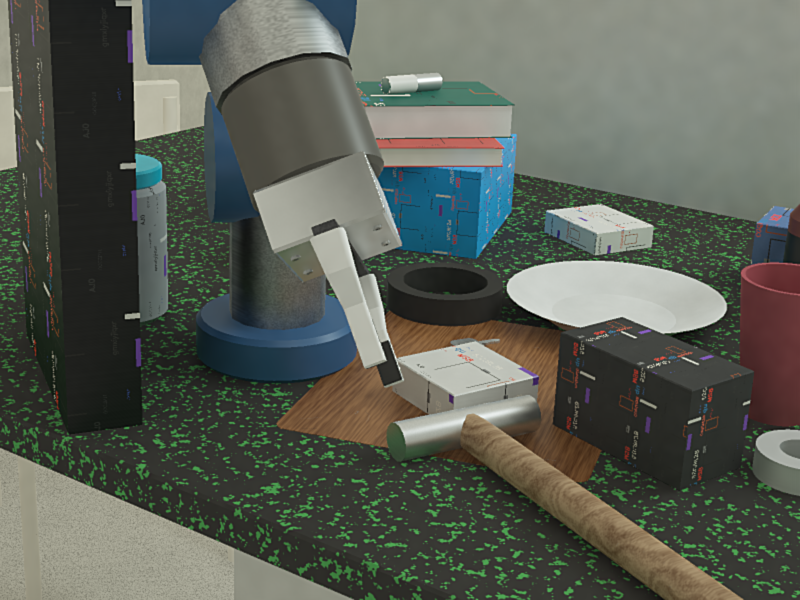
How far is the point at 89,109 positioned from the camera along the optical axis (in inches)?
33.37

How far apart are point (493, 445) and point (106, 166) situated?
0.31 metres

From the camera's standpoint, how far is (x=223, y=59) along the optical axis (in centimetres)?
67.8

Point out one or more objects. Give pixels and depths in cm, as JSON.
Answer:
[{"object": "box", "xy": [461, 378], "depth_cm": 96.6}, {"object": "plate", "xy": [616, 295], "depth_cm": 122.6}]

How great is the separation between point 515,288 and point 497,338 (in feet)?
0.26

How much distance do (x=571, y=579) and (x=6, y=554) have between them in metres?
1.99

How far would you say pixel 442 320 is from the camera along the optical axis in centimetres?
114.2

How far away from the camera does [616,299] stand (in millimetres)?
1215

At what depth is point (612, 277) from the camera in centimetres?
124.4

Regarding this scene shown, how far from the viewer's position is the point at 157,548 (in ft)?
8.46

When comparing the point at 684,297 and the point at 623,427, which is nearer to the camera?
the point at 623,427

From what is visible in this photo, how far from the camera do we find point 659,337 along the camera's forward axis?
36.81 inches

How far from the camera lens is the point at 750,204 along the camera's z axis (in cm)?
149.8

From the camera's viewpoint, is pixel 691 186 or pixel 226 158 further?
pixel 691 186

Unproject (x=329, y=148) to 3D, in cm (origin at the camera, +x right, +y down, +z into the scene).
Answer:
(-3.5, -7.5, 65.8)

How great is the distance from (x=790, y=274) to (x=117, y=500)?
2.00 metres

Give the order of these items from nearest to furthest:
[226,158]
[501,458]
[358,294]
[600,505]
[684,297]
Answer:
[358,294] → [600,505] → [501,458] → [226,158] → [684,297]

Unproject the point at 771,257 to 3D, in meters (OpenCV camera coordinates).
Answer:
(0.345, -0.040, 1.238)
